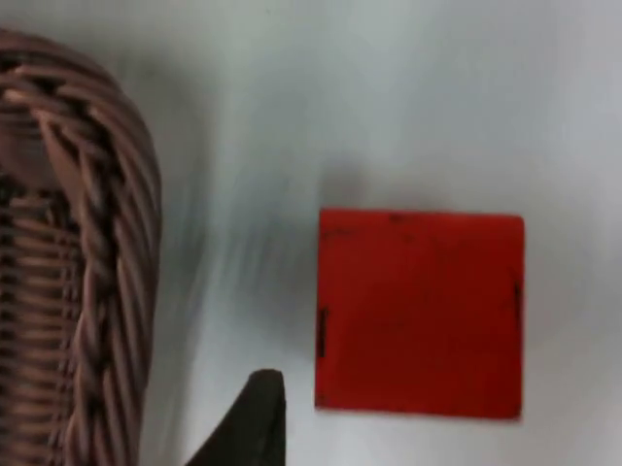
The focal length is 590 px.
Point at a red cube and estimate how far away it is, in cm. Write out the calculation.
Position in the image: (420, 288)
Edge pixels: (318, 311), (521, 317)
Apparent size = √((521 − 318)² + (317 − 311)²) = 203 px
True size ≈ 4.8 cm
Distance from the camera = focal length × true size / apparent size = 590 × 4.8 / 203 = 14.0 cm
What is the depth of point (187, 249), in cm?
19.5
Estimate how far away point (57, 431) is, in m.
0.178
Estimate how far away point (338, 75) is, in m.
0.194
